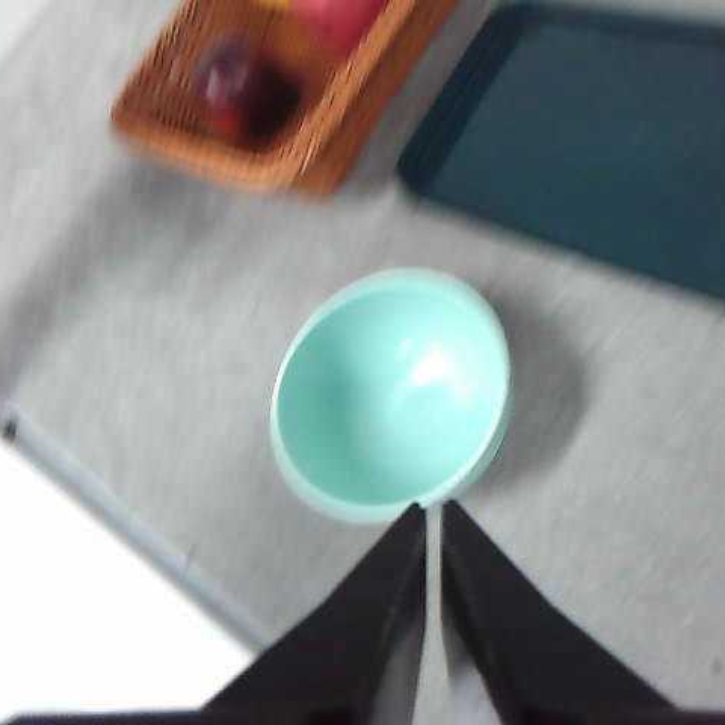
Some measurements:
Distance from the claw tips to the teal bowl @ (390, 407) is estimated at 0.247 metres.
From the end effector fingertips to the red apple @ (248, 97) it is 0.413 metres.
Right now, the dark tray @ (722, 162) is 0.299 metres from the gripper tips.
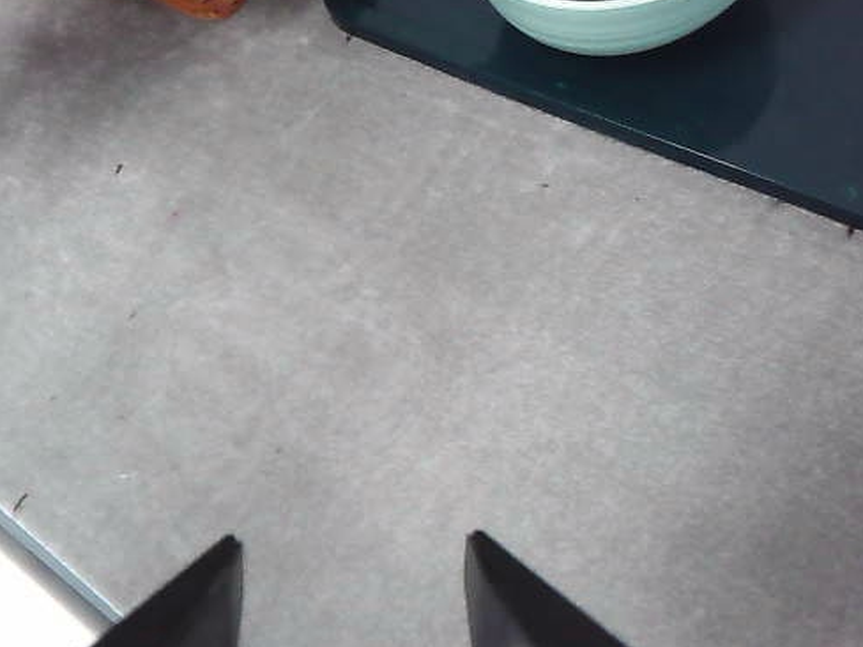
Distance from the claw tips to the dark tray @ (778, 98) is estimated at 0.252 metres.
From the end effector fingertips to the teal bowl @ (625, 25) it is 0.216 metres.
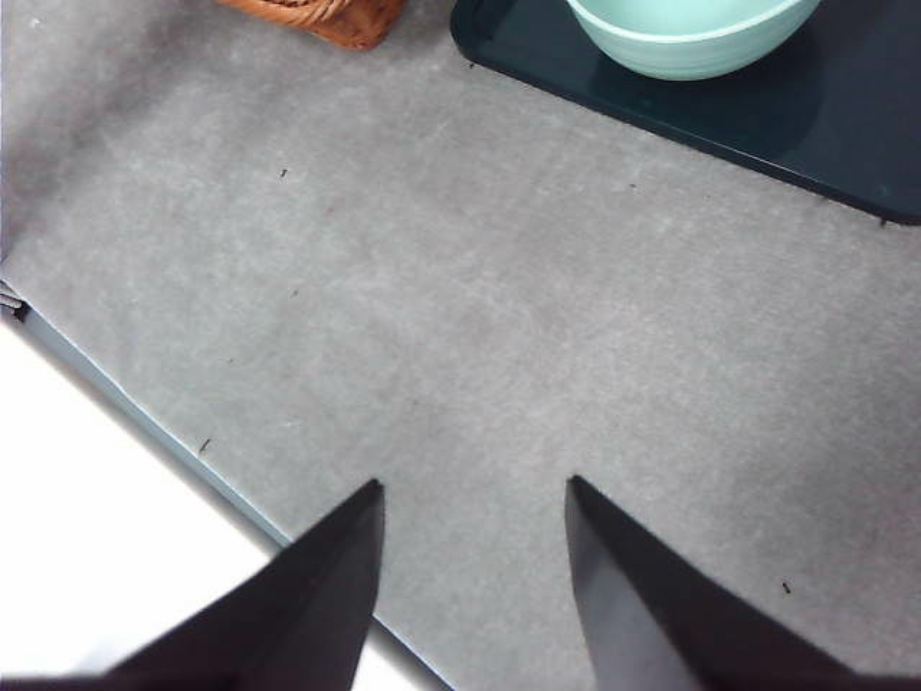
Distance from the claw tips to the dark tray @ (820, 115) is estimated at 0.252 metres.
From the end effector fingertips to the teal bowl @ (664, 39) it is 0.212 metres.
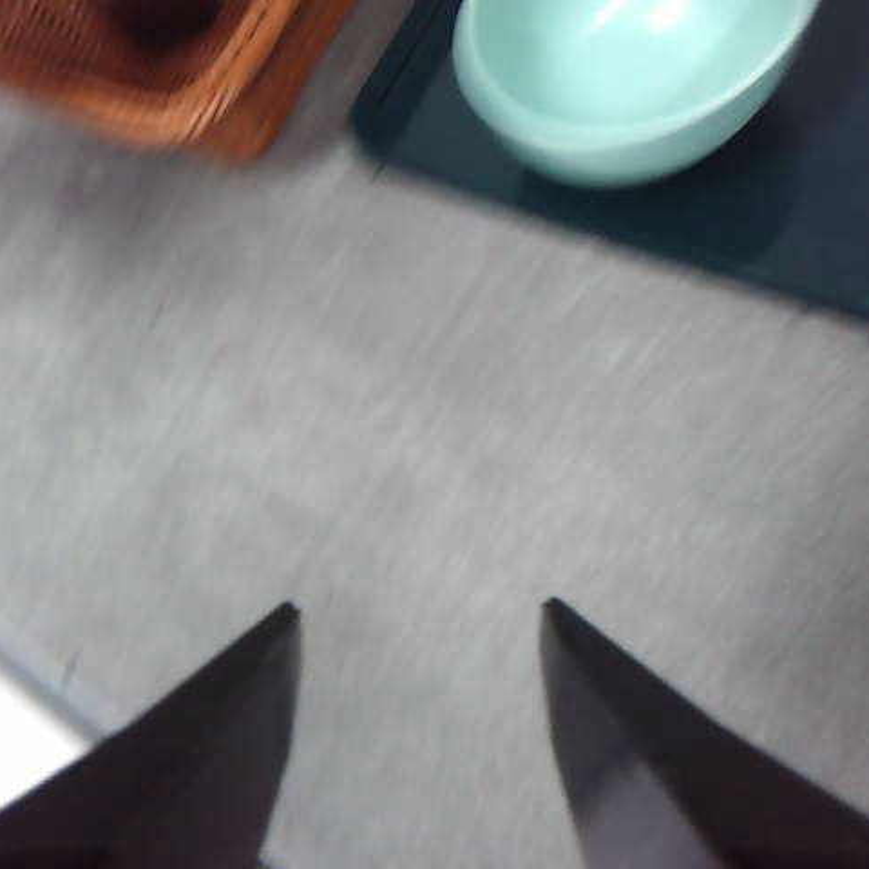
Distance from the claw tips to the teal bowl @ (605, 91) is estimated at 0.282 metres.
From the end effector fingertips to the black tray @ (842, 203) it is 0.251 metres.
